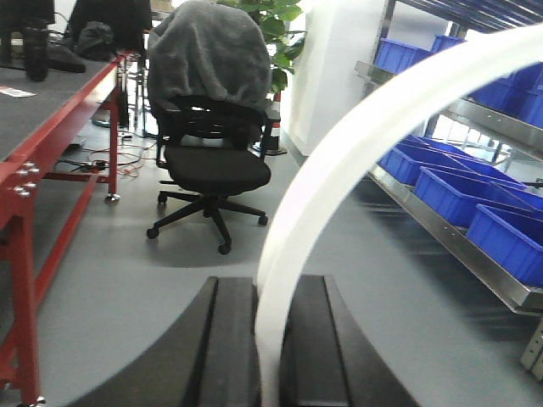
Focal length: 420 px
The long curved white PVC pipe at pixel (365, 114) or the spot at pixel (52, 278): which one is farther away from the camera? the spot at pixel (52, 278)
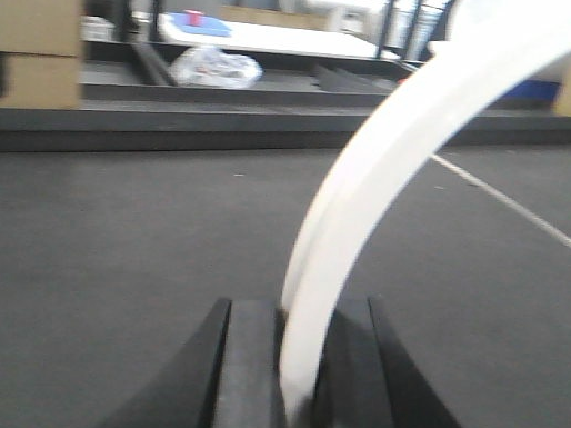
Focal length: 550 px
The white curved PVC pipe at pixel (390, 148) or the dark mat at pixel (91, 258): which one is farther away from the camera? the dark mat
